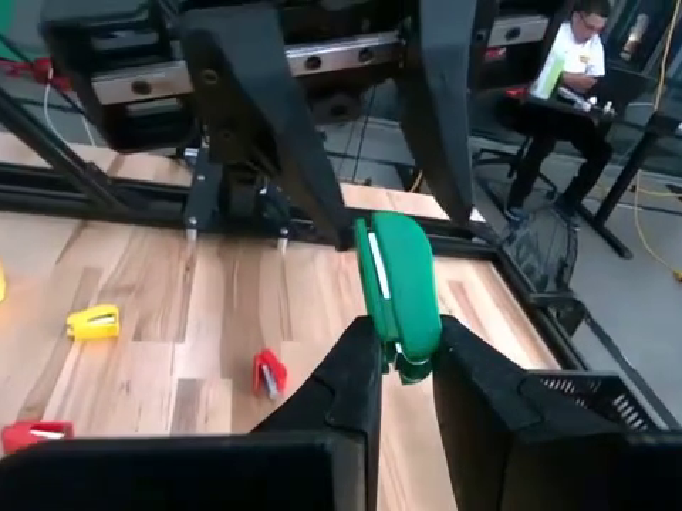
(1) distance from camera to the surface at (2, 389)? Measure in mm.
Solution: roughly 350 millimeters
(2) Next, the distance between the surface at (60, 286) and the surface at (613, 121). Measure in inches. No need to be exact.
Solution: roughly 103 inches
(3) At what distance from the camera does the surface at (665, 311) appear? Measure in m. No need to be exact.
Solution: roughly 2.37 meters
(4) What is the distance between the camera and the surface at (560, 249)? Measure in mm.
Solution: roughly 1825 millimeters
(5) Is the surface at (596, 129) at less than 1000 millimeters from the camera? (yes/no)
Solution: no
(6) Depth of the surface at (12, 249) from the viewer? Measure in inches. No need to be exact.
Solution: roughly 19 inches
